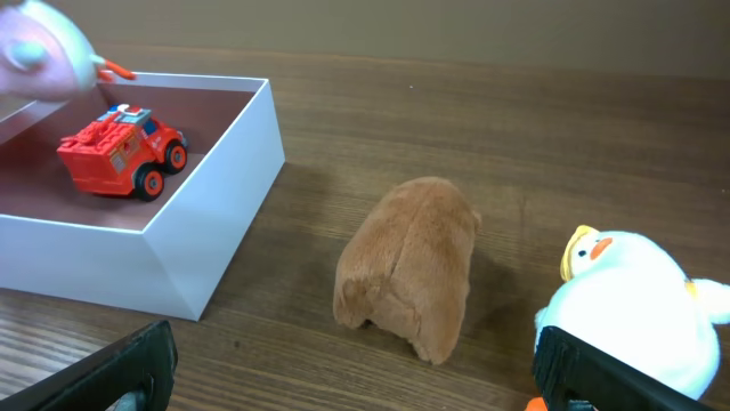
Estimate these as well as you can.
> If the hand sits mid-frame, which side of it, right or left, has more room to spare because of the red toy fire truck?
Right
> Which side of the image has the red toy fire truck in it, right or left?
Left
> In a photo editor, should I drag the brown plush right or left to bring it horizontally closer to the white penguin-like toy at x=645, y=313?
Right
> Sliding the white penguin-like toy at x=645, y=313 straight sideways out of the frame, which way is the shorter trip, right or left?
Right
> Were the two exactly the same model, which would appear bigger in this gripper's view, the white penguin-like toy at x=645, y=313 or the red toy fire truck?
The white penguin-like toy
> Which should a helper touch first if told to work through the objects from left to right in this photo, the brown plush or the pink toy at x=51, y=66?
The pink toy
